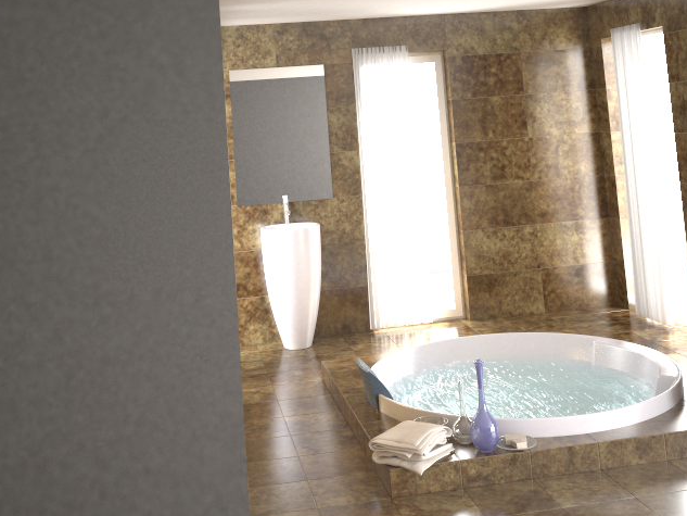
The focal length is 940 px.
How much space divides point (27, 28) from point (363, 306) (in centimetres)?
470

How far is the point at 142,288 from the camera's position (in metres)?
3.70

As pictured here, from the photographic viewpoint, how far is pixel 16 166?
3.55 m

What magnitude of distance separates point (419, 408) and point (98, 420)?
75.6 inches

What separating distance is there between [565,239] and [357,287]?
70.6 inches

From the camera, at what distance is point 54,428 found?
3.71m

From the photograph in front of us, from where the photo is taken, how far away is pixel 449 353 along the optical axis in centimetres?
649

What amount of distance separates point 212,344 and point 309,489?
1.30m

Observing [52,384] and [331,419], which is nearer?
[52,384]

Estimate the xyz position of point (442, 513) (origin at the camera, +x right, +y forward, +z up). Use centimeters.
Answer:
(42, 444, -105)

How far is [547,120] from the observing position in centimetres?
789

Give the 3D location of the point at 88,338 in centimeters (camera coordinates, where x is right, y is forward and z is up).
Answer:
(-96, 368, -29)

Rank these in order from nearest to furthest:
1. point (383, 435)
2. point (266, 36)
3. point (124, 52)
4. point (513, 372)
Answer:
1. point (124, 52)
2. point (383, 435)
3. point (513, 372)
4. point (266, 36)

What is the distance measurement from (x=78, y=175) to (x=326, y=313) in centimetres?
432

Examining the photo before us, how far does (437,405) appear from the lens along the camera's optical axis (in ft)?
18.4

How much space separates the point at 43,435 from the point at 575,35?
226 inches

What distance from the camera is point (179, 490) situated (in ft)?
12.5

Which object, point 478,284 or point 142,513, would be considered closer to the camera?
point 142,513

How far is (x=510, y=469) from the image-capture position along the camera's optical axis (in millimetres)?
4716

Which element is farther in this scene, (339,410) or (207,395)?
(339,410)

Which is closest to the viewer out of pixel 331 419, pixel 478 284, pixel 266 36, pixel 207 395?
pixel 207 395

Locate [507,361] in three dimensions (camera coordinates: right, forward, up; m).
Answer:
(1.05, 6.42, -0.63)

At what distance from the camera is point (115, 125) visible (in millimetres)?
3593
